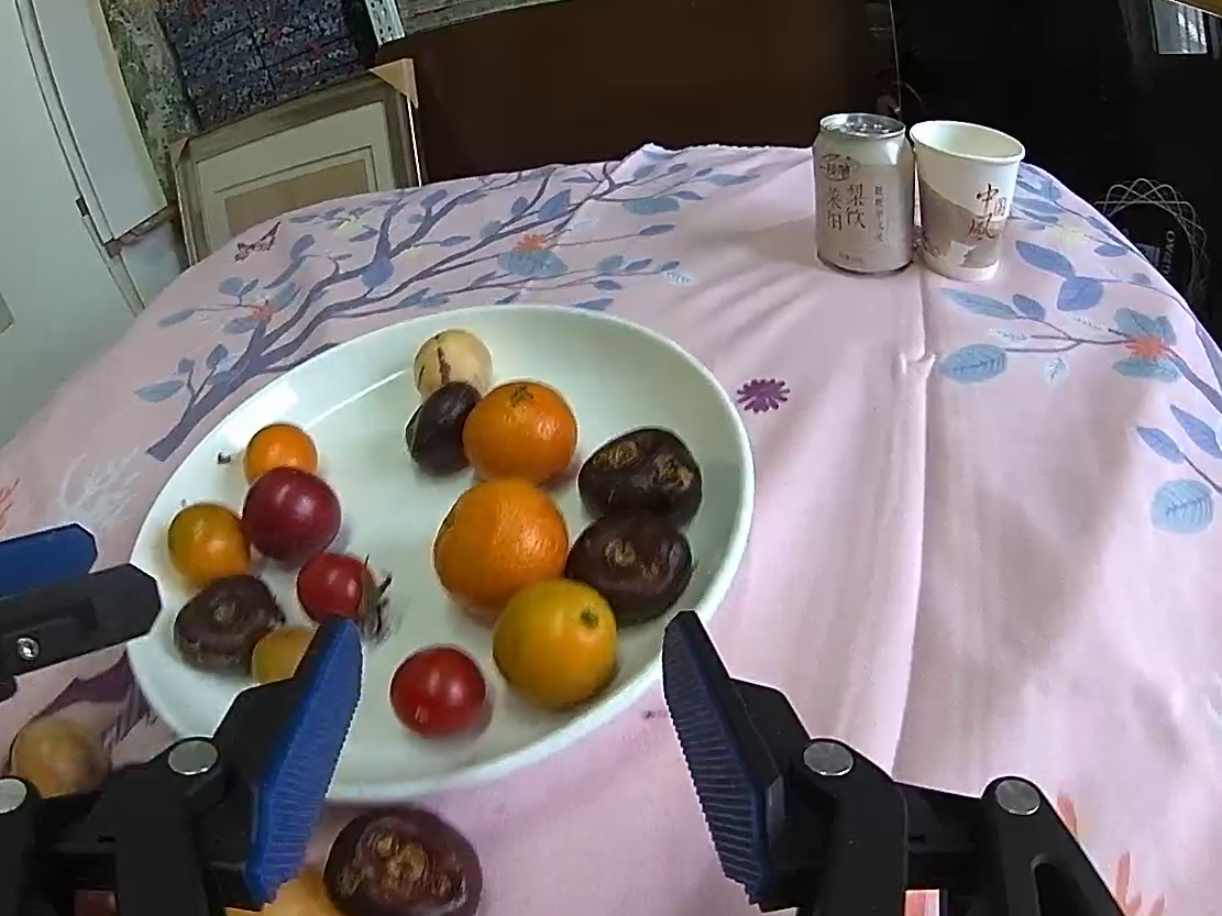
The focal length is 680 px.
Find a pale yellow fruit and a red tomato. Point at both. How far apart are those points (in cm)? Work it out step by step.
Pale yellow fruit: pixel (452, 354), depth ~ 32.0 cm
Red tomato: pixel (440, 686), depth ~ 18.8 cm
Difference in the image plane ~ 11.6 cm
Depth difference = 32.0 - 18.8 = 13.2 cm
Distance = sqrt(difference in the image plane**2 + depth difference**2) = sqrt(11.6**2 + 13.2**2) = 17.6 cm
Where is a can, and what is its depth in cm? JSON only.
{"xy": [861, 155], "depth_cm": 32.2}
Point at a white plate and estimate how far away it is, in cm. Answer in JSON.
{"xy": [623, 378], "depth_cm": 30.2}
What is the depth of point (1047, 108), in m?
0.702
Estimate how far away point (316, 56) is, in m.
1.247
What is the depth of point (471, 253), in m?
0.513
